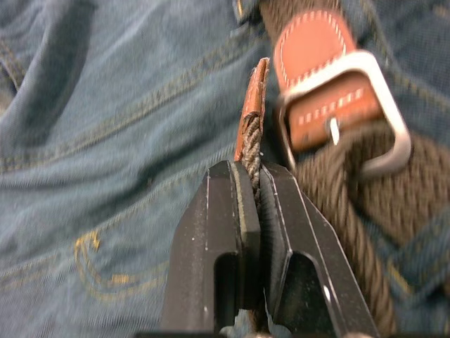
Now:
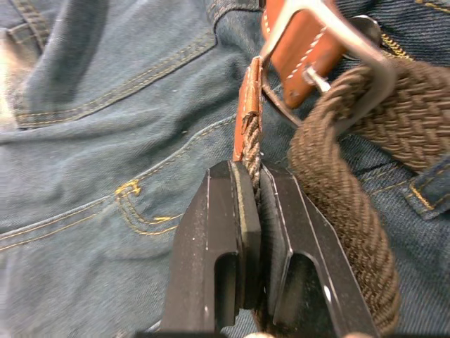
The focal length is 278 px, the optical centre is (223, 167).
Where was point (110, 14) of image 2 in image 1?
[89, 54]
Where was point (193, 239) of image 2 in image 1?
on the gripper
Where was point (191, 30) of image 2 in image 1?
[165, 72]
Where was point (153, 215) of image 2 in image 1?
[111, 274]
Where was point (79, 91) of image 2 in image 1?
[53, 134]
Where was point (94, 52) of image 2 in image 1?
[71, 93]
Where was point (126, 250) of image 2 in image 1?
[78, 314]
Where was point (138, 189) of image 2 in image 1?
[97, 242]
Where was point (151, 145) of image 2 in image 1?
[115, 194]
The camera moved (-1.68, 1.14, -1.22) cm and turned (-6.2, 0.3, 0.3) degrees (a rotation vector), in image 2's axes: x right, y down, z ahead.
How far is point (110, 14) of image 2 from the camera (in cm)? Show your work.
In image 1: (89, 54)
Lens distortion: small
Corrected for the turn = (89, 54) rotated by (6.2, -0.3, -0.3) degrees = (79, 18)
Parallax in x = 79 - 110 = -31 px
Pixels from centre = 79 - 223 = -144 px
Depth = (focal length * move right - pixels from centre * move ahead) / parallax = (278 * (-1.68) - (-144) * (-1.22)) / (-31) = (-467.04 - 175.68) / (-31) = -642.72 / (-31) = 20.7 cm
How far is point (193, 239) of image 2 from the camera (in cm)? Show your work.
In image 1: it moves with the camera, so can't triangulate
Depth: about 6.0 cm
